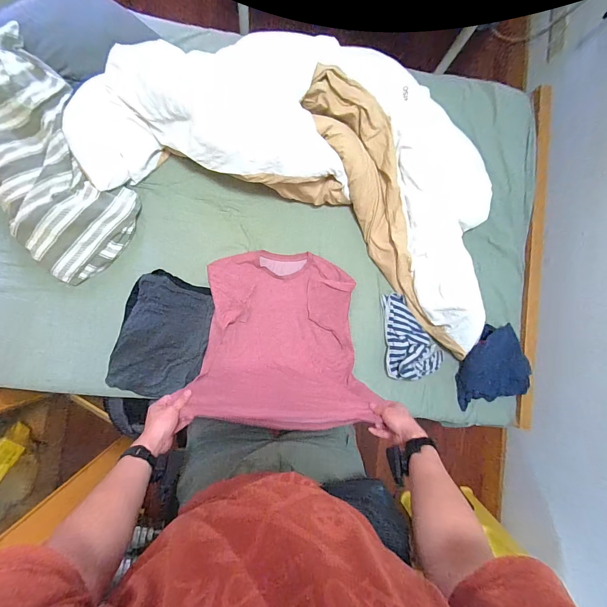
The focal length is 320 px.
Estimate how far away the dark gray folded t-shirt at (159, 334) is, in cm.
93.9
